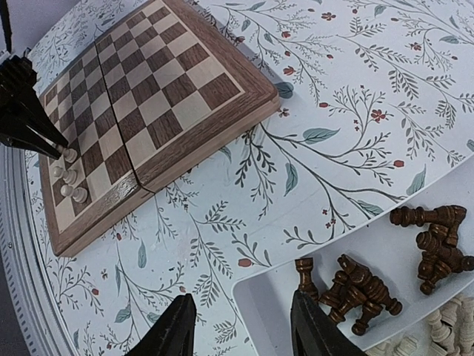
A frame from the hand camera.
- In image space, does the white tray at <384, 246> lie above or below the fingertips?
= above
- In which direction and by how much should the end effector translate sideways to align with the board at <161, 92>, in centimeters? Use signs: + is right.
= -7.6
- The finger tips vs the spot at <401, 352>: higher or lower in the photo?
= higher
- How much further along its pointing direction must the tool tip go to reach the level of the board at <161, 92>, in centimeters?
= 18.6
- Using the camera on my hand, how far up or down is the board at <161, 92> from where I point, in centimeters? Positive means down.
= -6.3
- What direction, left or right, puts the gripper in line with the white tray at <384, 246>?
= right
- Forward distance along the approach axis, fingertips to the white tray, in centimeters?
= 6.4
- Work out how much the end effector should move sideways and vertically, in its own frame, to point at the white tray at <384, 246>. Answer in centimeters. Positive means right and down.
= (11.0, 3.2)
